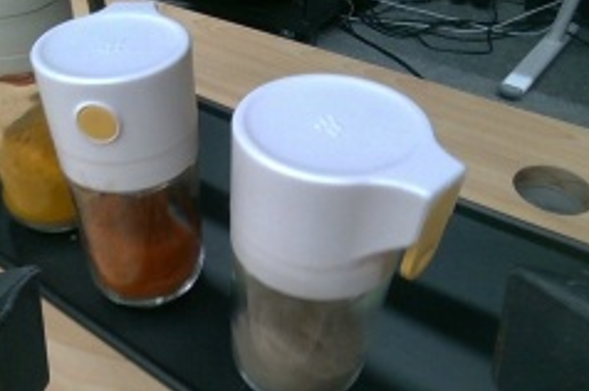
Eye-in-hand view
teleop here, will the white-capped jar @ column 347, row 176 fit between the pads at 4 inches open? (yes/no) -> Yes
